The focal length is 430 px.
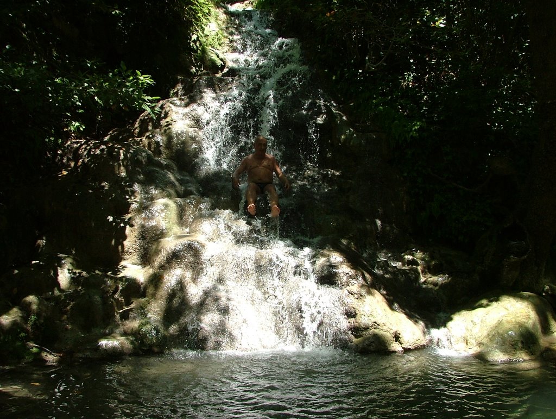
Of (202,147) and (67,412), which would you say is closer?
(67,412)

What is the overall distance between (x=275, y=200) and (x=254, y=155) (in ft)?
3.41

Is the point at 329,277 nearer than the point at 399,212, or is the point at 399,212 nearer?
the point at 329,277

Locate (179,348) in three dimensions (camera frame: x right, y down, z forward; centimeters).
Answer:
(-123, 173, 541)

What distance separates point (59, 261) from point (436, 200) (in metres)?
6.35

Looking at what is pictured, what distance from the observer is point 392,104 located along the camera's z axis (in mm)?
9188

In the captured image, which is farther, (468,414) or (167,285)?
(167,285)

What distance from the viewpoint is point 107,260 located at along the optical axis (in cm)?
647

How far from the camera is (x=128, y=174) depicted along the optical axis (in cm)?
721

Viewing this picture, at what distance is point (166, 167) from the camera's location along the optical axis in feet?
26.1

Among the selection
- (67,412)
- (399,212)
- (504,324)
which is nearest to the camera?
(67,412)

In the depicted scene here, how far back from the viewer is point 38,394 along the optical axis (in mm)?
4047

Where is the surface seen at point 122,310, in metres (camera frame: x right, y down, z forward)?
(-2.05, 1.34, 5.75)

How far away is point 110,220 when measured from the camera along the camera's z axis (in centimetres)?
664

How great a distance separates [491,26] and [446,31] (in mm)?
901

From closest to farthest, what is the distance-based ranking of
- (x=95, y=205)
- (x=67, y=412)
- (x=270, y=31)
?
(x=67, y=412), (x=95, y=205), (x=270, y=31)

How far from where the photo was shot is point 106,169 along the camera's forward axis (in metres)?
7.12

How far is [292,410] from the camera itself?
3.79m

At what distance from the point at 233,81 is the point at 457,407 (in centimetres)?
852

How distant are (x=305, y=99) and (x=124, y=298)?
248 inches

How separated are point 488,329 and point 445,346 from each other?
0.58m

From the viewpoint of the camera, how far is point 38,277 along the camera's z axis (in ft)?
19.2

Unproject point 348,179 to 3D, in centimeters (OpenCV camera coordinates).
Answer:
(140, -60, 861)
